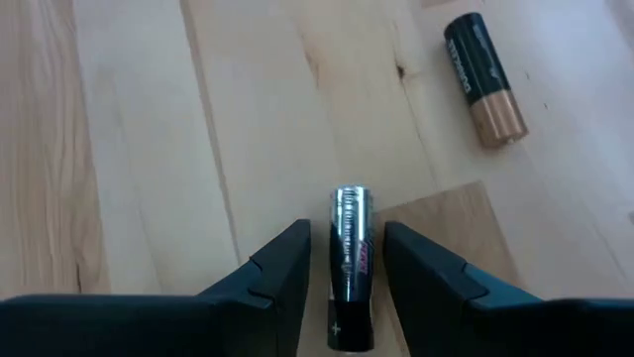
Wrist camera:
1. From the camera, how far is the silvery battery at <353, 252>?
7.7 centimetres, roughly.
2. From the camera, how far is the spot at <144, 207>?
9.1 centimetres, roughly.
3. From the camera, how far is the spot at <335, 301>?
7.6 centimetres, roughly.
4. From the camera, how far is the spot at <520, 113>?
8.8 centimetres, roughly.
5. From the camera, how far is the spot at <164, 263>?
8.8 centimetres, roughly.
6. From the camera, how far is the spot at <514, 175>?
8.7 centimetres, roughly.
